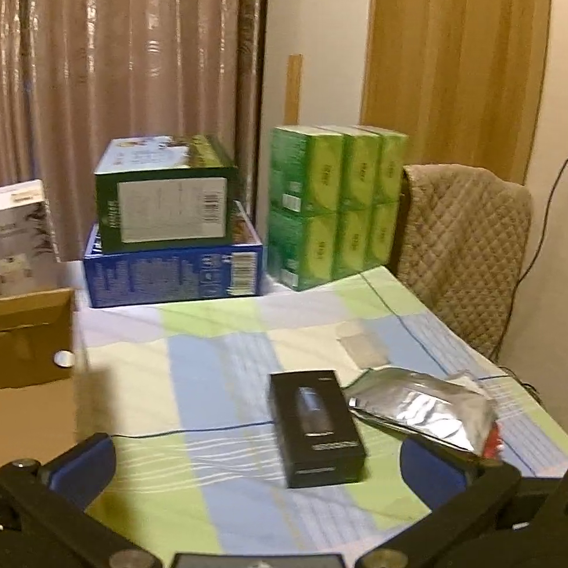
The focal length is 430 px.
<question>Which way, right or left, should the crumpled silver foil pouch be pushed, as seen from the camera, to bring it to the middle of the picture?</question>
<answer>left</answer>
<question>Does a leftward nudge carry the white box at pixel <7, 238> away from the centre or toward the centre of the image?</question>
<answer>away from the centre</answer>
